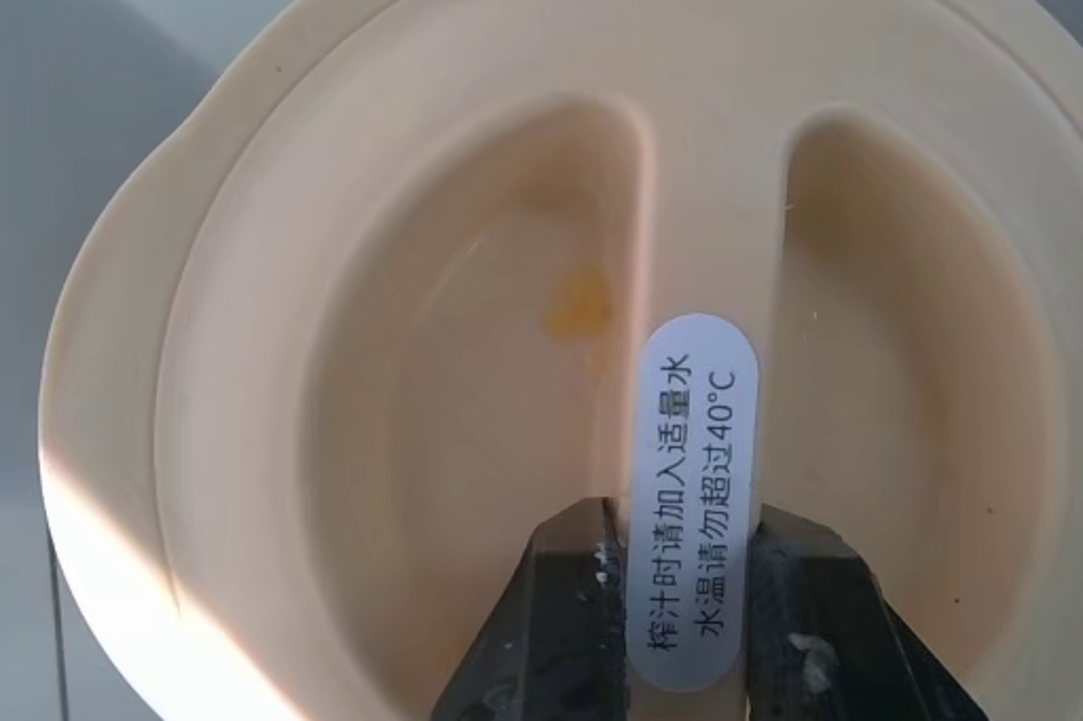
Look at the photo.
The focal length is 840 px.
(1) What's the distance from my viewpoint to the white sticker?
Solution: approx. 88 mm
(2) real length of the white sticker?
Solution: approx. 40 mm
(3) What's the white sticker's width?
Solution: approx. 12 mm
